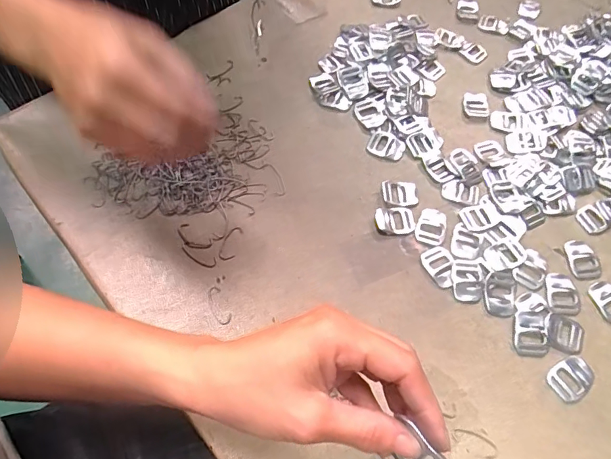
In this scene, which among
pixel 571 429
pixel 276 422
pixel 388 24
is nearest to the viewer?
pixel 276 422

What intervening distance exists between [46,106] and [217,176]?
21.2cm

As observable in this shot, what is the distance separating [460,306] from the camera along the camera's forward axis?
0.393 meters

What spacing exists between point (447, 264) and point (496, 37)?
362 millimetres

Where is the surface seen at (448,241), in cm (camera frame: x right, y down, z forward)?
(13.9, 1.1, 42.4)

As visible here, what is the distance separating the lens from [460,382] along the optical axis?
36.3cm

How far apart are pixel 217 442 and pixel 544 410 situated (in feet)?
0.870

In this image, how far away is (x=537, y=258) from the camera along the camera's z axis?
41.9 cm

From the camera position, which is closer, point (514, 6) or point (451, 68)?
point (451, 68)

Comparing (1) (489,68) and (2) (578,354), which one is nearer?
(2) (578,354)

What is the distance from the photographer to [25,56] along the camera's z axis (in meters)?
0.272

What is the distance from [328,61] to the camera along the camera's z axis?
21.19 inches

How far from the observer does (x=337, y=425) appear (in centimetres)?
20.6

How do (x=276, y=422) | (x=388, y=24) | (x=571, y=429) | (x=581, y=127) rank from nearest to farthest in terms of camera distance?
1. (x=276, y=422)
2. (x=571, y=429)
3. (x=581, y=127)
4. (x=388, y=24)

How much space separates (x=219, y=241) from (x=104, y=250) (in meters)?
0.105

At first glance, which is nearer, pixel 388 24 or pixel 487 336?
pixel 487 336

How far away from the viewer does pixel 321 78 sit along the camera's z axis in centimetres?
52.2

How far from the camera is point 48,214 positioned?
42.4 cm

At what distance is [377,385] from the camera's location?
9.82 inches

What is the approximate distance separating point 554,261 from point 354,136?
0.785 feet

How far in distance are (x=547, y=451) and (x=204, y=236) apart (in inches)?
13.39

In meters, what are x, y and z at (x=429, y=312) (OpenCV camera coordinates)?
(0.111, 0.074, 0.389)

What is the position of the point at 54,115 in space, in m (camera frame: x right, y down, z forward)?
(-0.270, -0.123, 0.468)
